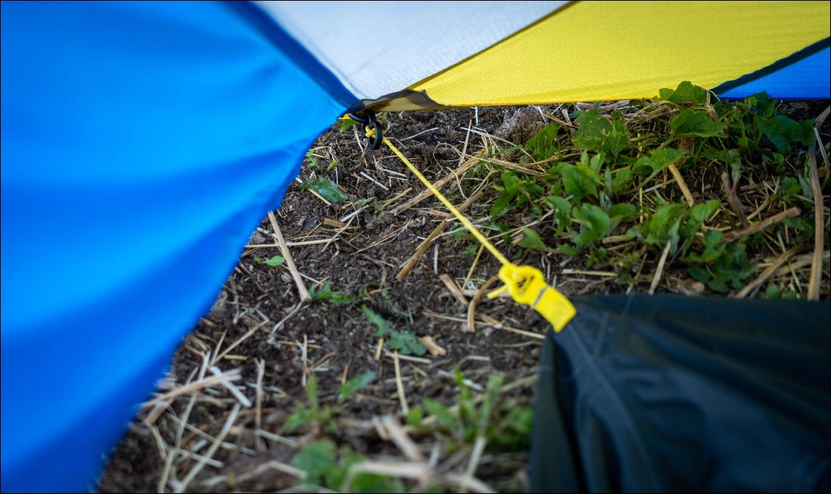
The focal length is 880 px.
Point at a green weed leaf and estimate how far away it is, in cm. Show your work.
Pixel: (786, 131)
Opposite edges: (759, 127), (813, 136)
Size in pixels = sqrt((813 - 759)**2 + (136 - 127)**2) = 55 px
Actual size ~ 5.6 cm
Distance from the camera = focal length * actual size / size in pixels = 880 * 5.6 / 55 = 89.6 cm
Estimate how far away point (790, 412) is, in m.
0.618
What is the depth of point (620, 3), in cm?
72.9
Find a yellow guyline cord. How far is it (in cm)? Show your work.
Pixel: (509, 273)
Opposite edges: (366, 128), (566, 324)
Size in pixels = sqrt((566 - 366)**2 + (324 - 128)**2) = 280 px
Actual size ~ 21.7 cm
Distance from the camera = focal length * actual size / size in pixels = 880 * 21.7 / 280 = 68.2 cm
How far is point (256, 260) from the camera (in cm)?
89.9
